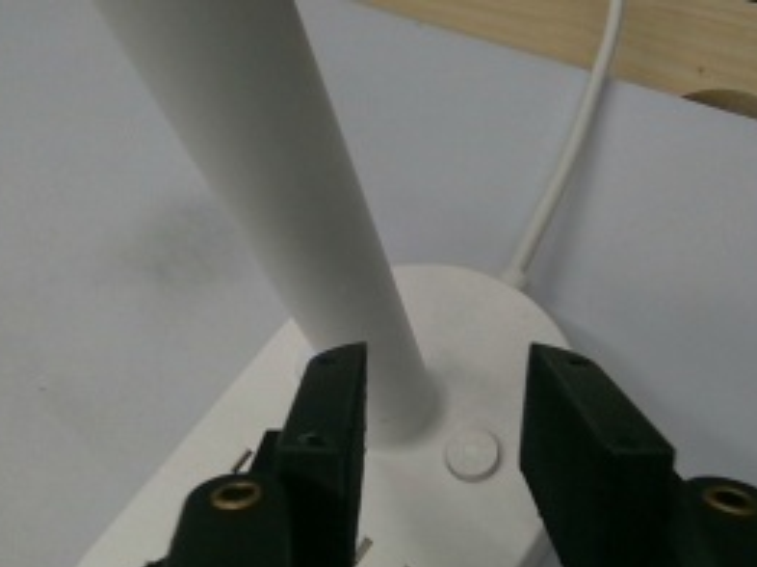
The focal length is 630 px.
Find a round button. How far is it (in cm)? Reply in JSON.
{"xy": [472, 449], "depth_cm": 15.7}
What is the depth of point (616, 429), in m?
0.076
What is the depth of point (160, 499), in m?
0.175
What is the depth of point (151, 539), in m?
0.169
